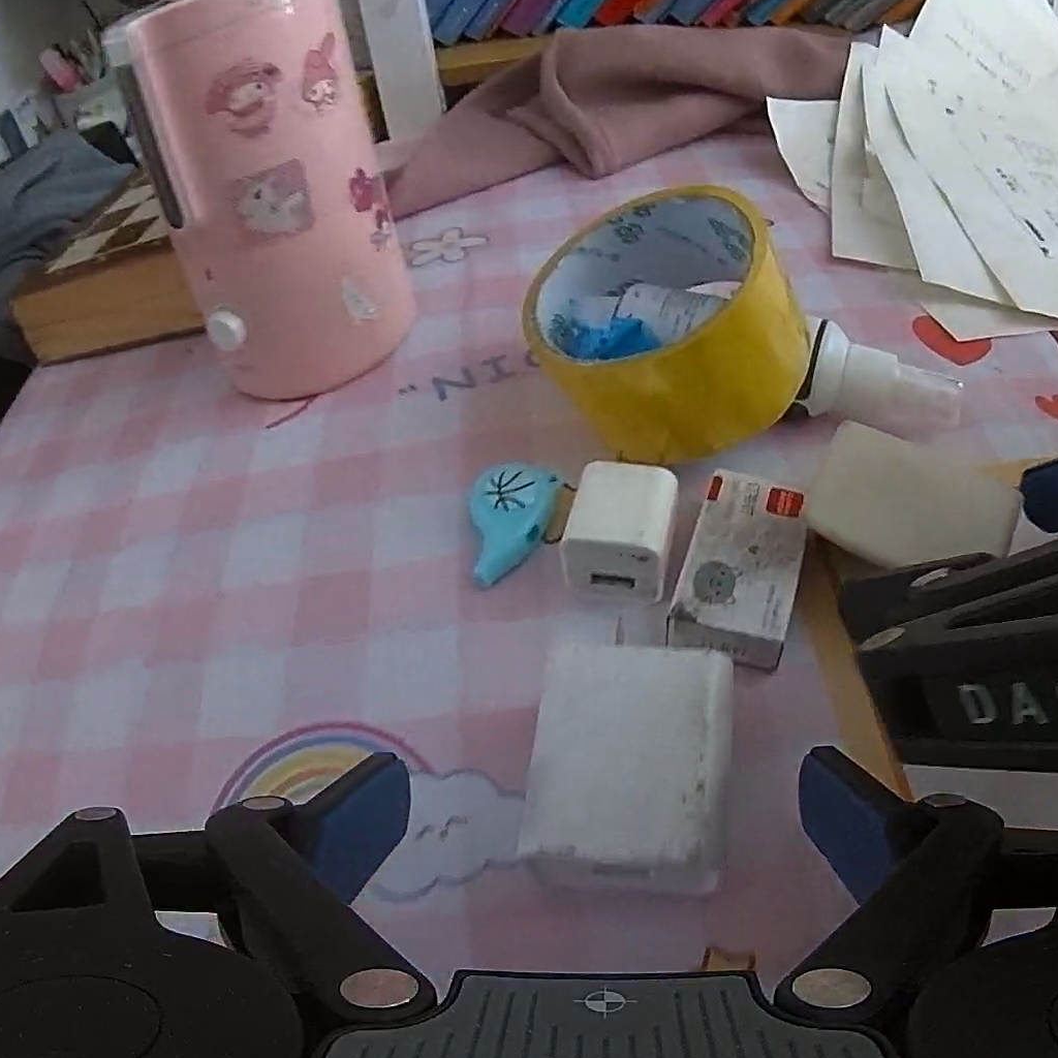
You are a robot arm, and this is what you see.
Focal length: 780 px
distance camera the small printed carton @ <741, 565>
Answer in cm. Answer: 20.4 cm.
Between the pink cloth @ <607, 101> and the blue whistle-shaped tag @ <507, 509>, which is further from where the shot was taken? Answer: The pink cloth.
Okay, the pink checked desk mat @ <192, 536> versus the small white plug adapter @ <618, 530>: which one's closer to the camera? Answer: The small white plug adapter.
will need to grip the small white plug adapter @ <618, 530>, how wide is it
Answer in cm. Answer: 2.8 cm.
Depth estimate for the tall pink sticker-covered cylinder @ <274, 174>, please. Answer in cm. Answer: 21.1 cm.
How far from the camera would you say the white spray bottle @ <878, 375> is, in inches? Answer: 9.3 in.
